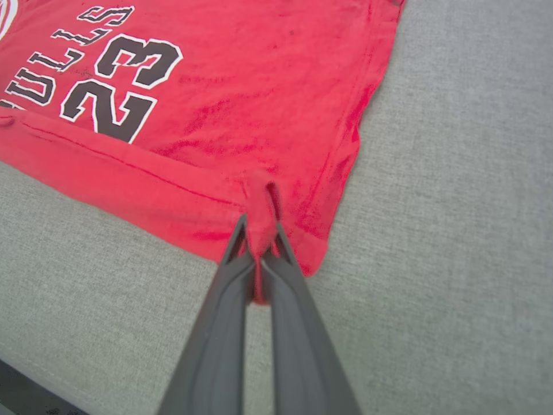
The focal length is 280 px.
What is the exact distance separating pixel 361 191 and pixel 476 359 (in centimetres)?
9.9

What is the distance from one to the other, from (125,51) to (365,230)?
233 millimetres

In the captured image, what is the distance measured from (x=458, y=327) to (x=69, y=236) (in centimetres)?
23.0

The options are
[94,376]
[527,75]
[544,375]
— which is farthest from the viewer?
[527,75]

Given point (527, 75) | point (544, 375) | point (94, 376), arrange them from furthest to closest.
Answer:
point (527, 75) → point (94, 376) → point (544, 375)

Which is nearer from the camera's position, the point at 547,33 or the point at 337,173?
the point at 337,173

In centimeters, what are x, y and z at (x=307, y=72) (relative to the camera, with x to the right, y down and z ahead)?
(2.1, -9.5, 19.7)

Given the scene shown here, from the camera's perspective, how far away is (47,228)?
177mm

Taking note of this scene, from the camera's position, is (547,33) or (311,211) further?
(547,33)

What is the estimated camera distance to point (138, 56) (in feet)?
0.701

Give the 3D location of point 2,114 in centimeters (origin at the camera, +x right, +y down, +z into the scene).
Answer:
(-20.8, -7.1, 19.0)

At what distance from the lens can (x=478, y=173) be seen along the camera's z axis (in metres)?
0.166

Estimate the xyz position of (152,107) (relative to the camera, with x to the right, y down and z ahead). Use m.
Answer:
(-0.088, -0.071, 0.192)

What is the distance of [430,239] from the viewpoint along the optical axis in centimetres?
15.6

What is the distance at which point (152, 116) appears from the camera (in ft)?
0.620

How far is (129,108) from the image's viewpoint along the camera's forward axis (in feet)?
0.637

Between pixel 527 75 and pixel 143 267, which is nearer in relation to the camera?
pixel 143 267

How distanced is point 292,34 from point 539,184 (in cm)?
18.7

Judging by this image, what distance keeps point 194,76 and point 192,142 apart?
2.18 inches

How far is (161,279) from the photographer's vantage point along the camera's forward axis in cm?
16.0

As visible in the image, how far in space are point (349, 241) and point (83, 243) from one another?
0.165 m

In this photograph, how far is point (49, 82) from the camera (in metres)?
0.217

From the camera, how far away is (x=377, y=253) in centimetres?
15.5
